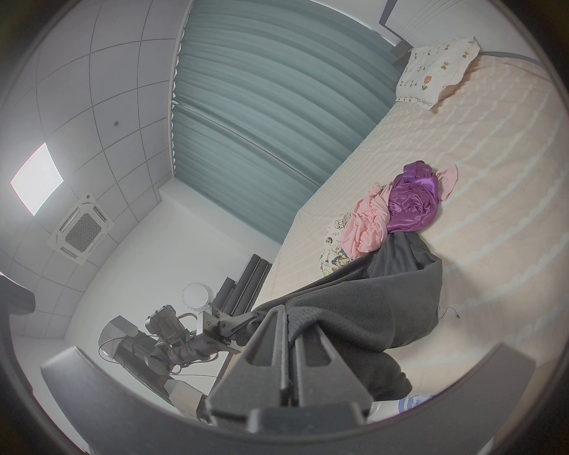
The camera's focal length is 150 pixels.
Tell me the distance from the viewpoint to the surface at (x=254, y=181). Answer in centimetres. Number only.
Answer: 225.2
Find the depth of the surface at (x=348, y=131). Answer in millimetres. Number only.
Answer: 1331
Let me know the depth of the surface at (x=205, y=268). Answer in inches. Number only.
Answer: 104.7
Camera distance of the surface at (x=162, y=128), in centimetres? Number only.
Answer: 177.8
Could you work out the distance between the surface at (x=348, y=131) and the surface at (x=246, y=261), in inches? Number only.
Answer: 109.3
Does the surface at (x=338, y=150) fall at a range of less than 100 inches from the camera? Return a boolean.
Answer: True
